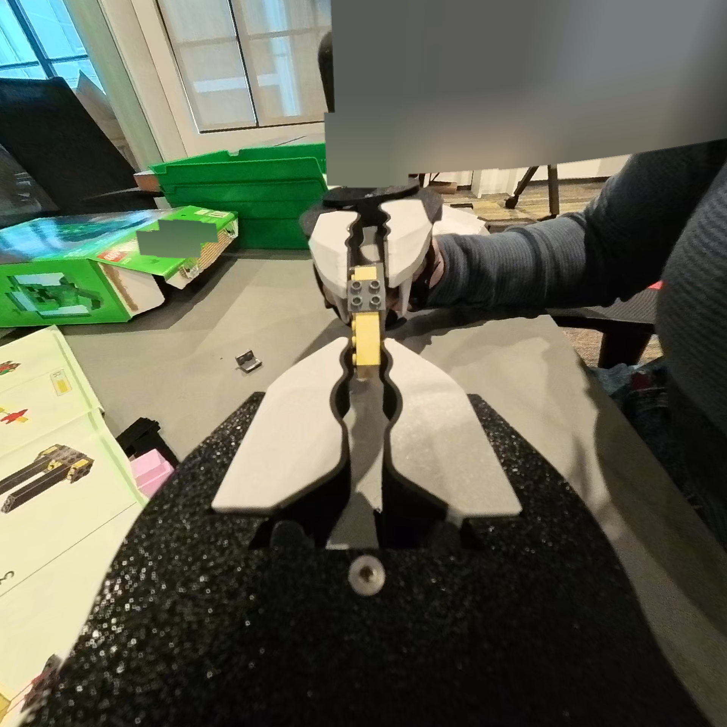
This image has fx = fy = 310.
How much extra depth does the point at 27,55 have over the point at 699,580? Tell me briefly.
2865 millimeters more distance.

If I'm looking through this camera, how far away is the point at 651,501? Answer in a sentence.
That's 166 millimeters.

The point at 521,481 and the point at 65,151: how much farther off is the second one? Answer in a sentence.
Depth difference is 921 millimeters.

